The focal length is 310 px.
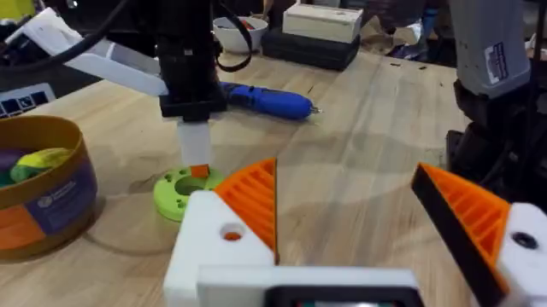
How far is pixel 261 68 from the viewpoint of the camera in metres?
0.78

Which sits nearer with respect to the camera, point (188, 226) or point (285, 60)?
point (188, 226)

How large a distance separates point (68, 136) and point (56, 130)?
0.02 meters

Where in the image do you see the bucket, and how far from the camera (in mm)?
[38,192], 279 mm

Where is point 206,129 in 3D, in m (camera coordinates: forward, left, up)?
(0.331, 0.069, 0.029)

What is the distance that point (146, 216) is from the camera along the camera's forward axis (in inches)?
14.56

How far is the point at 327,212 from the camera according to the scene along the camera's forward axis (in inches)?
15.28

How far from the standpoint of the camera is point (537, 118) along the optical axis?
344 mm

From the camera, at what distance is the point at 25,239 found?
0.29 meters

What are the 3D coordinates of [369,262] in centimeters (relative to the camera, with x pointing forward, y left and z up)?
(33.3, -10.6, -11.3)

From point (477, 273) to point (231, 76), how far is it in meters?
0.66

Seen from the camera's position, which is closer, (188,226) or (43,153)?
(188,226)

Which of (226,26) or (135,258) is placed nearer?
(135,258)

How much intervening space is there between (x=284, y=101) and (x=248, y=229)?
440mm

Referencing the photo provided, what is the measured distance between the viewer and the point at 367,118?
1.940 ft

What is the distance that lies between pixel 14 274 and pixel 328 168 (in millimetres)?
383

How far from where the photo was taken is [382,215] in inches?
15.36

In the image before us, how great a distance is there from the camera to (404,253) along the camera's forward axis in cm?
34.5
